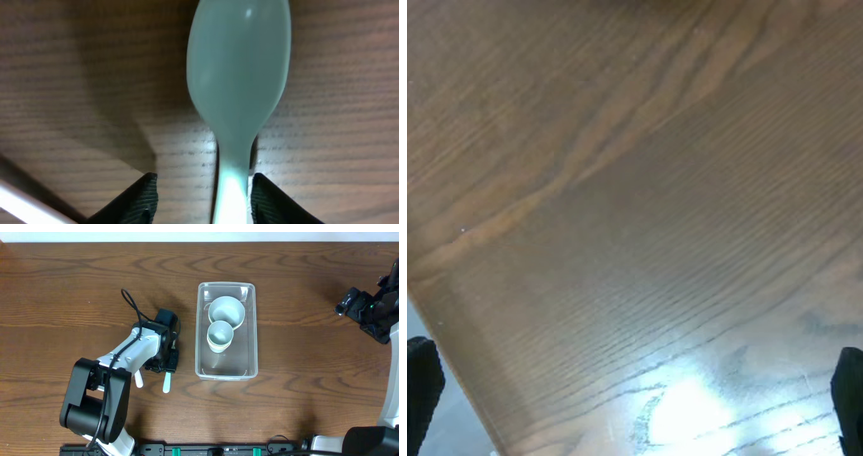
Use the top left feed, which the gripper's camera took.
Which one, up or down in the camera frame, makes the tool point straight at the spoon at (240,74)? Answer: Up
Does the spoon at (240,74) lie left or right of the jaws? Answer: Right
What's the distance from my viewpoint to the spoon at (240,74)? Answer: 6.8 cm
